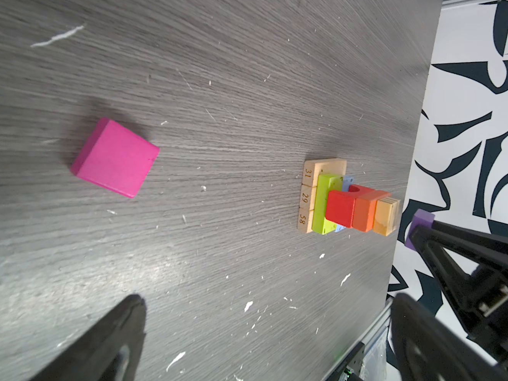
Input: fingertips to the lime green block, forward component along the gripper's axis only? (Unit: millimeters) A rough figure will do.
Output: 174
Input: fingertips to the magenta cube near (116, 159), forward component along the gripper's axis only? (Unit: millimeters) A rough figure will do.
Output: 56
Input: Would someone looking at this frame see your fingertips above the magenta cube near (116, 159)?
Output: no
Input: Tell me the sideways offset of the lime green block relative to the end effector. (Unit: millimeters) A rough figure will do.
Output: 70 to the right
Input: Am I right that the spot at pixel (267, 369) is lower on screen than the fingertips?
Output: yes
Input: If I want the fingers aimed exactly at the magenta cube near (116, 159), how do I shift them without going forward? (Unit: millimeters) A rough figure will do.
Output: 74 to the left and 31 up
